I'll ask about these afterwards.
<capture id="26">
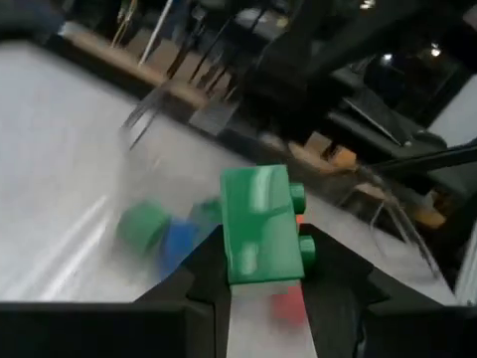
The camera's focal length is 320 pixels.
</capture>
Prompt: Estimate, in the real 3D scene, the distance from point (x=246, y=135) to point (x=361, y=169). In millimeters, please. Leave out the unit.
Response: 177

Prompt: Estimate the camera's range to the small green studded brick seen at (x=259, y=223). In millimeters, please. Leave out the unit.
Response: 85

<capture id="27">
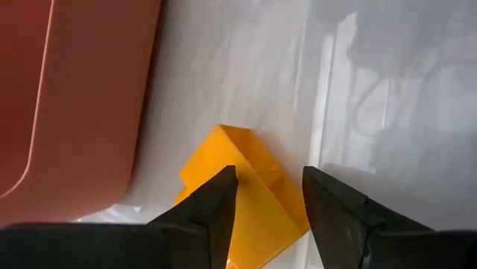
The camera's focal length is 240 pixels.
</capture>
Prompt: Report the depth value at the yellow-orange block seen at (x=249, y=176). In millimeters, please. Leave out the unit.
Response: 106

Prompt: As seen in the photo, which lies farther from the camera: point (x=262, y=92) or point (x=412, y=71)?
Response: point (x=262, y=92)

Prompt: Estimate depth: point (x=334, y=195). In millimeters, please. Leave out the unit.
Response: 75

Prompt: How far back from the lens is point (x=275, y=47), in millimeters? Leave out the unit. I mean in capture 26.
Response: 433

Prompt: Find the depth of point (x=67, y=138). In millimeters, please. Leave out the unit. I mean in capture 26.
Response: 336

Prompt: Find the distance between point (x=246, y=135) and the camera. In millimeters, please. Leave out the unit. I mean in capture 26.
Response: 488

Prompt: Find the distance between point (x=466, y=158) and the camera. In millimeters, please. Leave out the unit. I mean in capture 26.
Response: 441

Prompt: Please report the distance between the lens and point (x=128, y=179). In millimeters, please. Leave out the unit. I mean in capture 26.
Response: 327

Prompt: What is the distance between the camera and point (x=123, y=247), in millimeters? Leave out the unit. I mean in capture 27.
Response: 36

